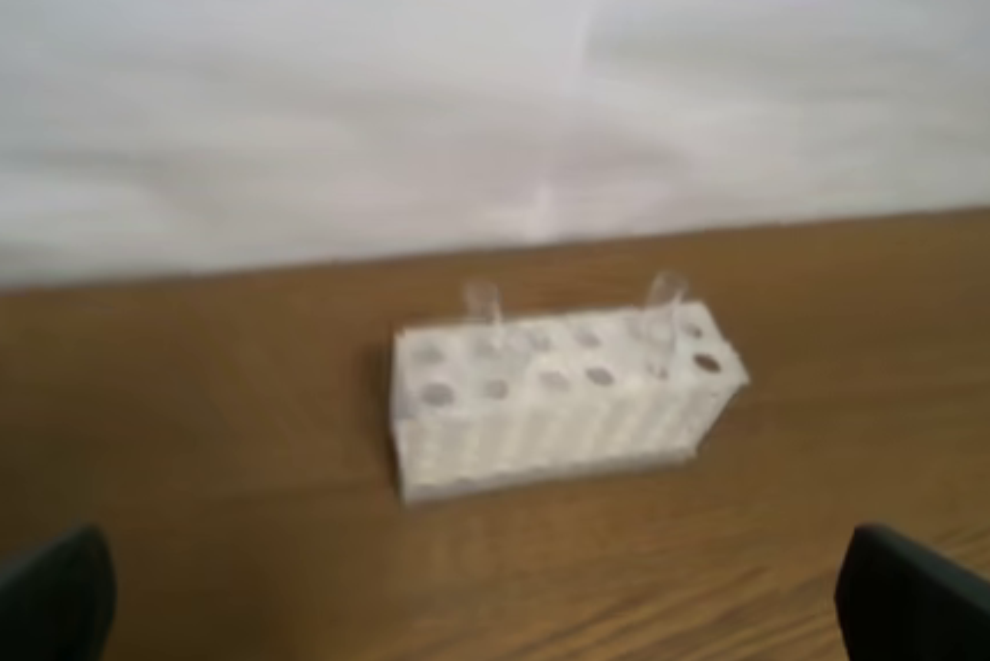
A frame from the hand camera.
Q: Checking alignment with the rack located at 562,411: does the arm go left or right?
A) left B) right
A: B
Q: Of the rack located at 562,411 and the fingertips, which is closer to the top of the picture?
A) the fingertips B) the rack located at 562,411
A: B
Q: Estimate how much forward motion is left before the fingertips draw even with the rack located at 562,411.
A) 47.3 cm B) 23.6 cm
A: B
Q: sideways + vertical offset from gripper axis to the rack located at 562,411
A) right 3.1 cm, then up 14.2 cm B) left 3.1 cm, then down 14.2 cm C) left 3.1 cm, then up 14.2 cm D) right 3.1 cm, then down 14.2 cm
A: D
